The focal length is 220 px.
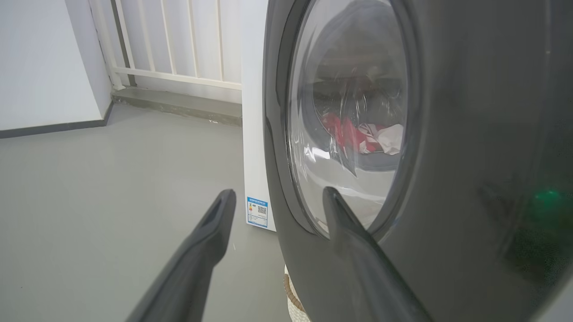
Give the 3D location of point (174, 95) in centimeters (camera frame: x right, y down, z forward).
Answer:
(-82.0, -57.6, 156.8)

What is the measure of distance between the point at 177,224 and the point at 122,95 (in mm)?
1378

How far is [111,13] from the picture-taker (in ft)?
4.304

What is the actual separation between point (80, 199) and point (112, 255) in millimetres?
373

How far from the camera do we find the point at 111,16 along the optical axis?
1.325 m

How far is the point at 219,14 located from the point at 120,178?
1003mm

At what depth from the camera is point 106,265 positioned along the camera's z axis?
0.589 m

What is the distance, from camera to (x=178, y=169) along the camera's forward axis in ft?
3.378

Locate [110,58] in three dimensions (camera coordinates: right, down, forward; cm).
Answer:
(-124.3, -81.7, 146.8)

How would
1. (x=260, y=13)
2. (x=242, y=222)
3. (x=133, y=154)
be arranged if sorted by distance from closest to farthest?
(x=260, y=13)
(x=242, y=222)
(x=133, y=154)

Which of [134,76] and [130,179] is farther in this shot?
[134,76]

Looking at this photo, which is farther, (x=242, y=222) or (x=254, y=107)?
(x=242, y=222)

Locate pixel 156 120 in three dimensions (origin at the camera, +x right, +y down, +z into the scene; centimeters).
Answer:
(-91.7, -37.8, 151.1)

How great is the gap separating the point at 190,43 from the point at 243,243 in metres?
1.276

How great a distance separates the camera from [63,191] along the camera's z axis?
83.5 centimetres

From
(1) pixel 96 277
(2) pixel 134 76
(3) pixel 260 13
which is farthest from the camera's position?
(2) pixel 134 76

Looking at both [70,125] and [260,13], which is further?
[70,125]

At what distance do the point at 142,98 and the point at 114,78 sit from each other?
30.5cm

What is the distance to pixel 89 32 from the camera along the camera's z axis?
1247 millimetres

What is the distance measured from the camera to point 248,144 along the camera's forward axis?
56.2 centimetres

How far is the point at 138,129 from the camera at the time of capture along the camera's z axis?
1385 mm

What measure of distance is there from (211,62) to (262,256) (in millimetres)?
1221

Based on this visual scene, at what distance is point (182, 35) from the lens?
1.292 m
